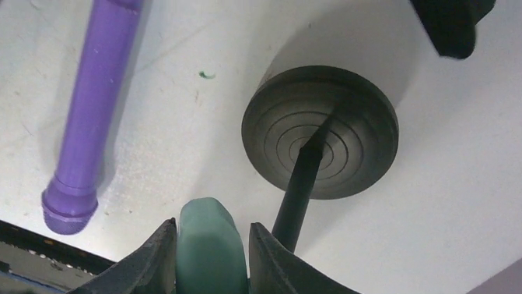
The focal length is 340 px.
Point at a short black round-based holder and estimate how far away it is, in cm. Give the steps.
Location: (296, 100)
Edges: (242, 132), (397, 132)
Span in the image = 397 − 242 = 155 px
Actual span ≈ 11.0 cm
Distance from the camera = focal length × actual span ÷ span in the image = 340 × 11.0 ÷ 155 = 24.1 cm
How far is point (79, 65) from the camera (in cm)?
23.5
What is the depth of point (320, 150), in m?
0.244
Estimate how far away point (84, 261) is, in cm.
40.8
